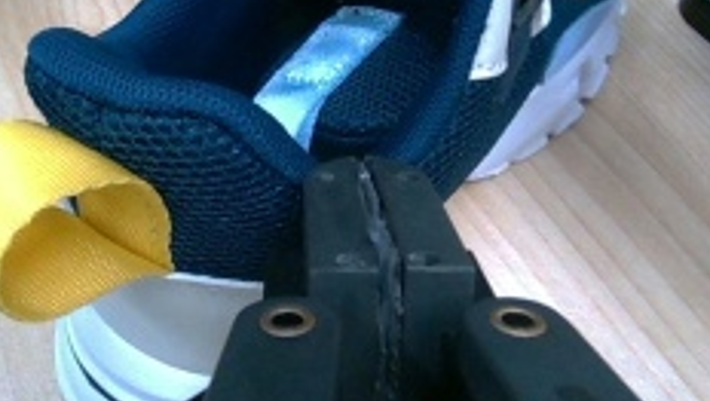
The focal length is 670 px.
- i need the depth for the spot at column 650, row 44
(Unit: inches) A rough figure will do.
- It's roughly 9 inches from the lens.
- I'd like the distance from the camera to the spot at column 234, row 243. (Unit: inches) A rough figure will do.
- It's roughly 4 inches from the lens.
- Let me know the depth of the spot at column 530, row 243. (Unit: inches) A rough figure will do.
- That's 8 inches.
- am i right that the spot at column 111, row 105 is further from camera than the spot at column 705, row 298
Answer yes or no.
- no
